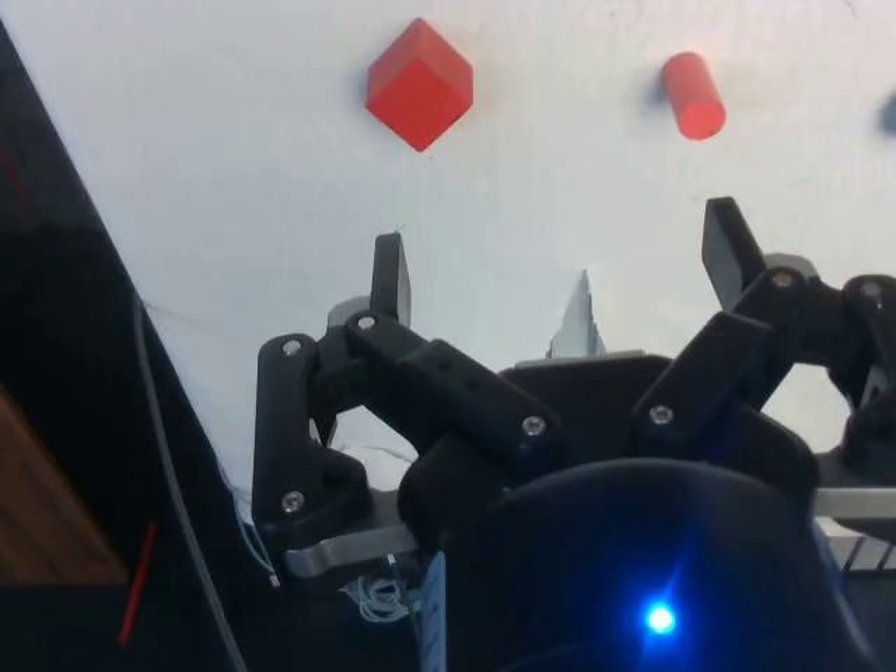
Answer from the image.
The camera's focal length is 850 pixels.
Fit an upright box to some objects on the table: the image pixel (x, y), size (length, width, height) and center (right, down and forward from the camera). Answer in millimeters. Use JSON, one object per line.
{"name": "red cube", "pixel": [420, 86], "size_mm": [52, 51, 55], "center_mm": [-18, -164, 547]}
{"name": "red cylinder", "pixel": [690, 90], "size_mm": [29, 27, 60], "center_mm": [155, -155, 545]}

